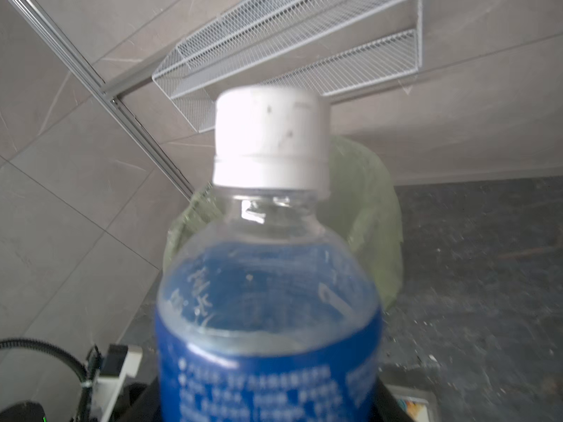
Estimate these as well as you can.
### Determine whether the spot at pixel (407,409) is located at a distance greater than 5 inches from the camera.
yes

### Determine whether the spot at pixel (189,150) is located at a distance greater than 20 inches from the camera.
yes

### Determine whether the spot at pixel (15,384) is located at a distance greater than 40 inches from the camera.
no

### Determine whether the spot at pixel (447,328) is located at a distance greater than 29 inches from the camera.
no

### Determine whether the spot at pixel (521,362) is located at a distance greater than 20 inches from the camera.
no

### Determine whether the spot at pixel (450,169) is located at a distance greater than 30 inches from the camera.
no

### What's the camera's distance to the spot at pixel (372,135)? Report lengths in inches.
21 inches

